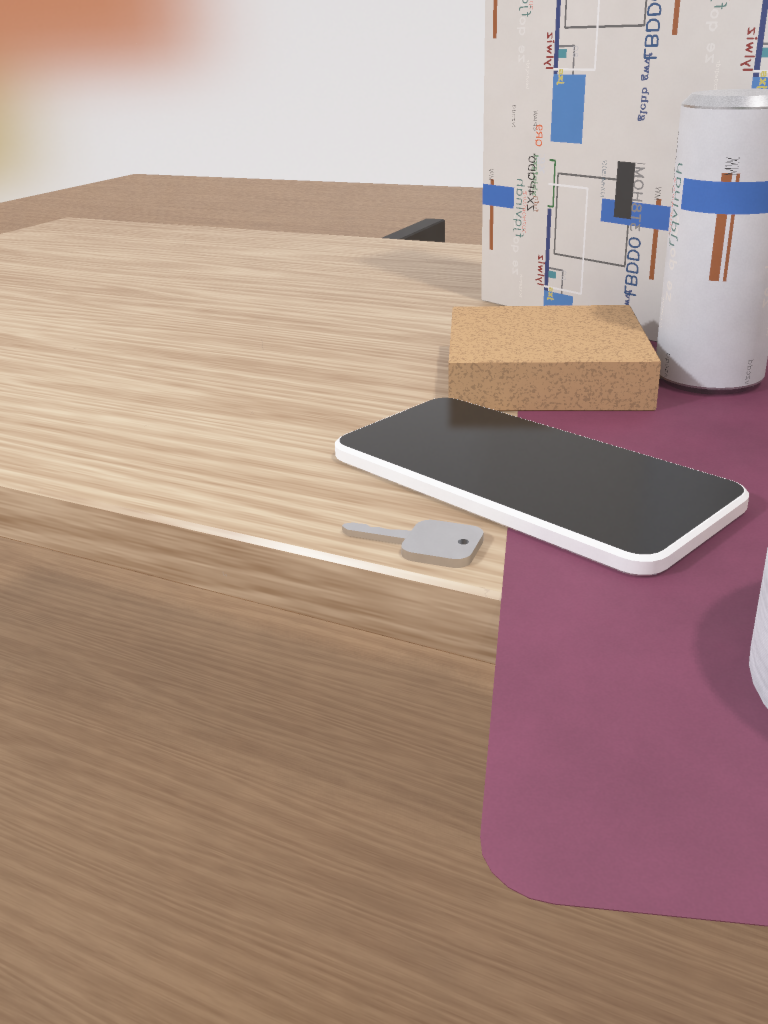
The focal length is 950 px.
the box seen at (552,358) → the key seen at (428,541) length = 5.9 inches
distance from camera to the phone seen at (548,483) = 14.3 inches
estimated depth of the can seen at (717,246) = 17.0 inches
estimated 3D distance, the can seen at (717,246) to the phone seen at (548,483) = 6.1 inches
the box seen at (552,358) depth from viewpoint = 17.5 inches
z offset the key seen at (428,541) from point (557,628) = 1.8 inches
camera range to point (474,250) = 30.6 inches
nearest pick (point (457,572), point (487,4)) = point (457,572)
